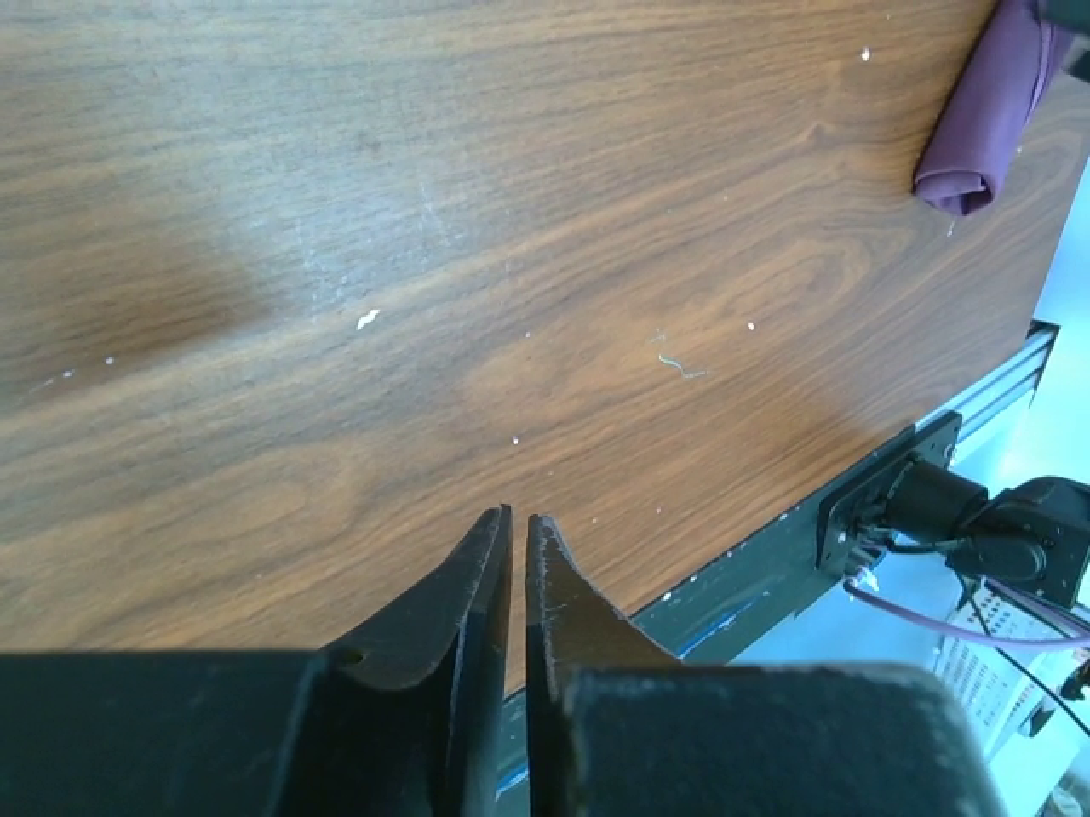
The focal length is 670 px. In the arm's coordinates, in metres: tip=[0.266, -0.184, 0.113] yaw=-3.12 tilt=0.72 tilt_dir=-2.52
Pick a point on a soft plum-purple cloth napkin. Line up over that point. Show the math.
Soft plum-purple cloth napkin: at (1019, 51)
Where the gripper would land: (349, 375)
Error right in the picture ≈ 0.392 m
Error up in the picture ≈ 0.108 m
Picture right, in the arm's axes = (cos(yaw), sin(yaw)) = (cos(-3.12), sin(-3.12)) = (-1.000, -0.022)
Picture up, in the arm's axes = (-sin(yaw), cos(yaw)) = (0.022, -1.000)
Move = error right × picture right + error up × picture up = 0.392 × (-1.000, -0.022) + 0.108 × (0.022, -1.000) = (-0.390, -0.117) m
New position = tip + move = (0.266, -0.184) + (-0.390, -0.117) = (-0.124, -0.301) m
Distance to move = √((-0.390)² + (-0.117)²) = 0.407 m
Lined up already (within 0.02 m)? 0.407 ≥ 0.02, so no
